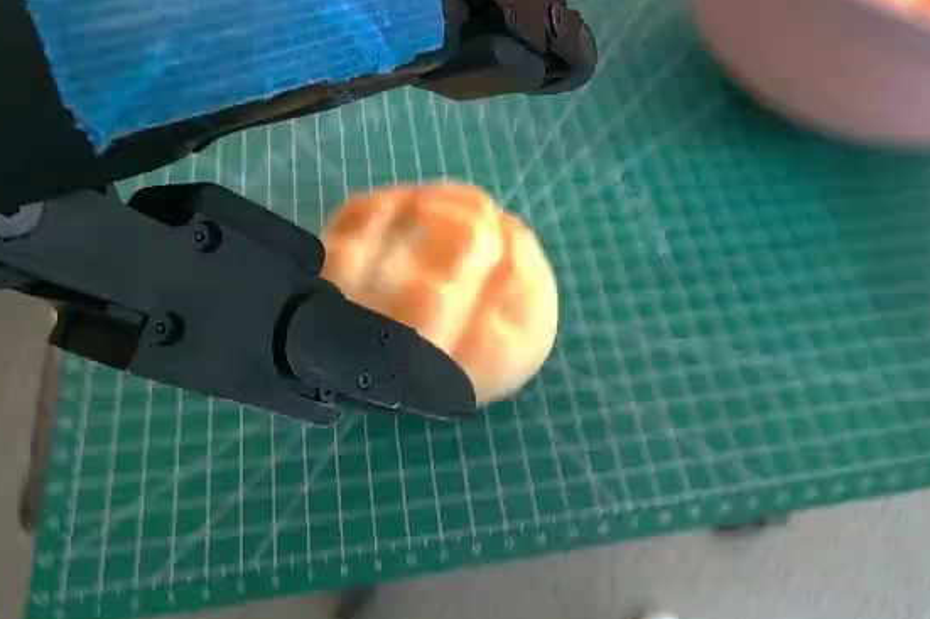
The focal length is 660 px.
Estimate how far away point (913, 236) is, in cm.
25.9
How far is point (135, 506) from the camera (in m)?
0.192
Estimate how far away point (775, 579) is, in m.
0.194
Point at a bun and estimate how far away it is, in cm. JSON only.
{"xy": [446, 282], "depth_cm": 17.7}
